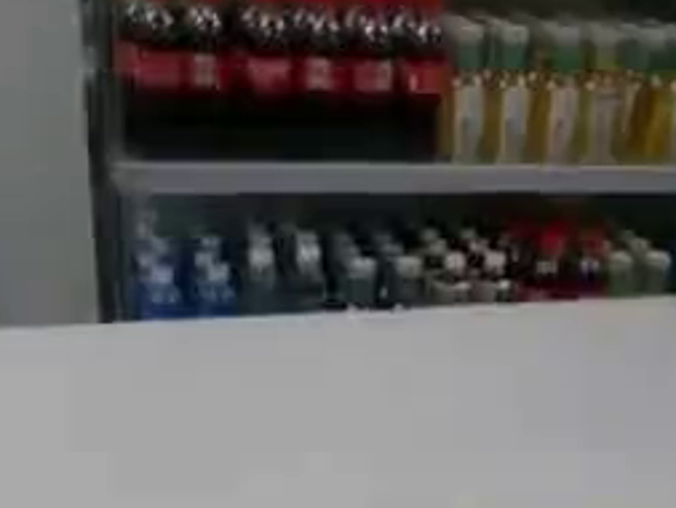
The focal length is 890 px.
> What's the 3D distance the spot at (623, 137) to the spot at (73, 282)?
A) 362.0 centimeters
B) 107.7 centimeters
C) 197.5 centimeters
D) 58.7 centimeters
B)
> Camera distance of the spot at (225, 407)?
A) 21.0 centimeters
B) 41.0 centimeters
B)
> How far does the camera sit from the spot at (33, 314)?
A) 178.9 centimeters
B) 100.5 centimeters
A)
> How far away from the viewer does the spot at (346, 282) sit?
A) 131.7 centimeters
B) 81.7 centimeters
A)
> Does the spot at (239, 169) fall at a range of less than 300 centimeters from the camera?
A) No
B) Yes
B)
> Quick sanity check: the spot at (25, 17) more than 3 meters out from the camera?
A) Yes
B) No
B)
